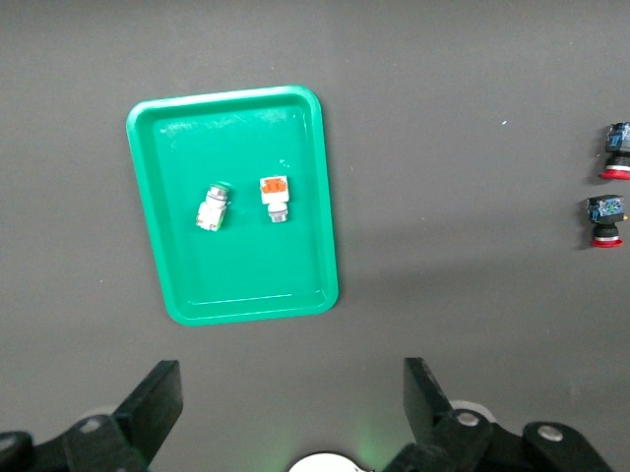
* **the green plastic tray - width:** 26.2 centimeters.
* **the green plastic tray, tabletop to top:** 3.0 centimeters.
